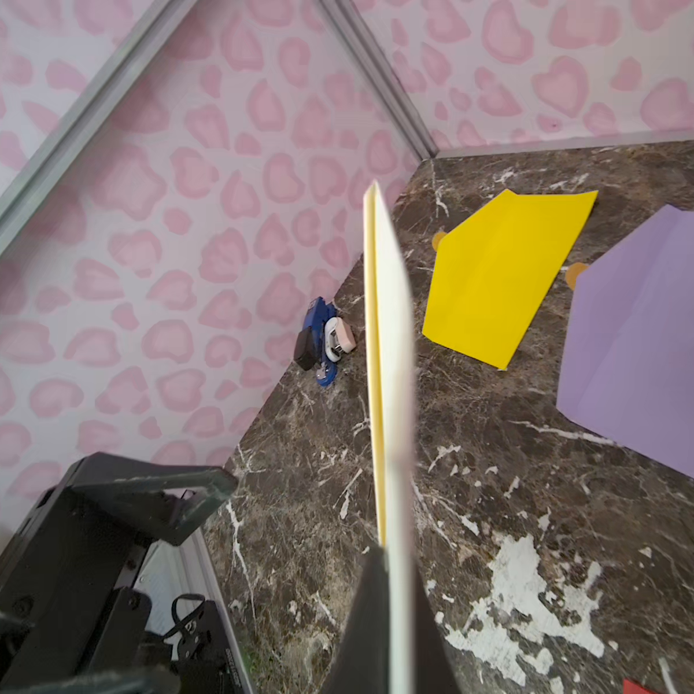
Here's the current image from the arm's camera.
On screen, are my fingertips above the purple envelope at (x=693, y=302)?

No.

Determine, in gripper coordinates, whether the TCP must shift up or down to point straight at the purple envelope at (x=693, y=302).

Down.

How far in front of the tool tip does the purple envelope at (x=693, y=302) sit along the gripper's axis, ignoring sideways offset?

10 inches.

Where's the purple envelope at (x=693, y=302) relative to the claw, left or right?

Right.

